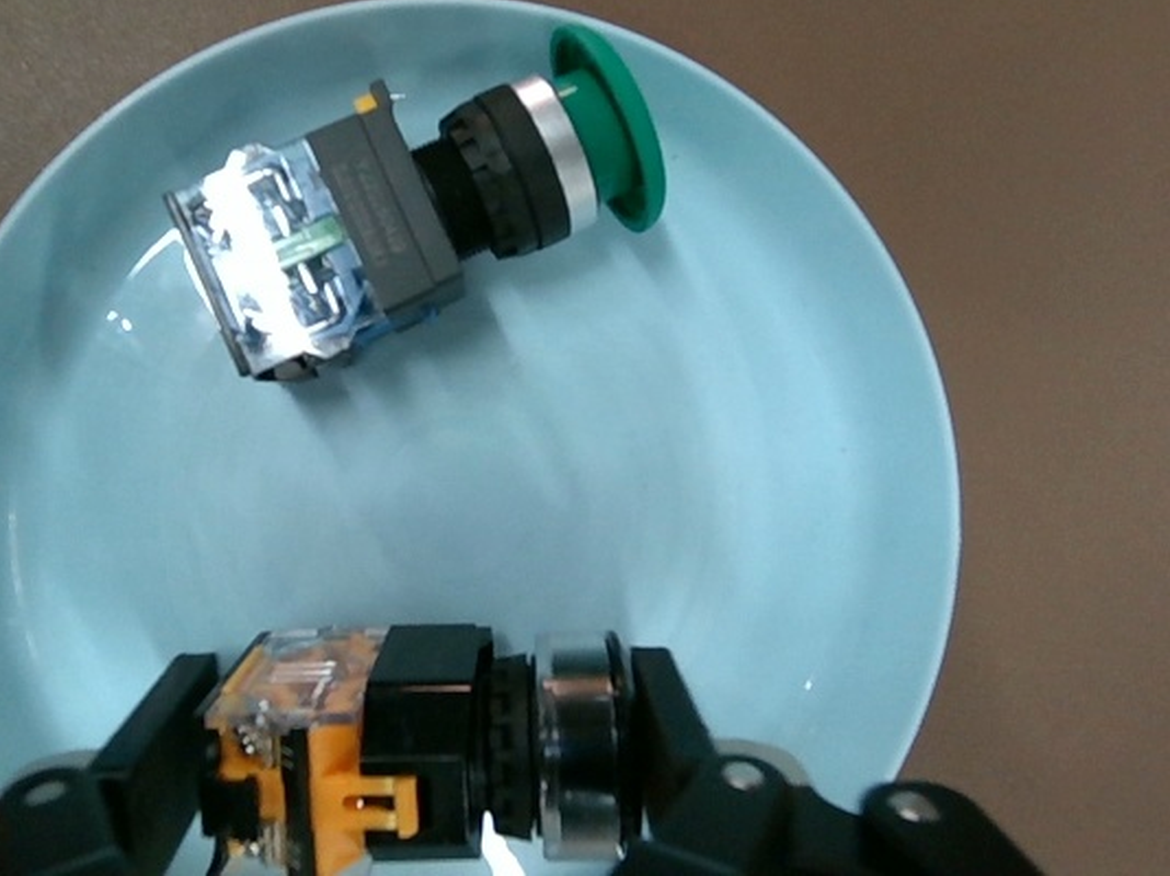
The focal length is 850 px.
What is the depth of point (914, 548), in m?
0.161
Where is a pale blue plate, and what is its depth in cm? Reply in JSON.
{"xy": [759, 482], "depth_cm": 16.9}
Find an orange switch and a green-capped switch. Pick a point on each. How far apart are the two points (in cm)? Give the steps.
Orange switch: pixel (397, 745), depth ≈ 12.8 cm
Green-capped switch: pixel (408, 231), depth ≈ 13.8 cm
Gap in the image plane ≈ 7.9 cm
Depth gap = 13.8 - 12.8 = 1.0 cm
Distance = √(gap in the image plane² + depth gap²) = √(7.9² + 1.0²) = 8.0 cm
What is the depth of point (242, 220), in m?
0.138
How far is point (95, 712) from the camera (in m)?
0.154
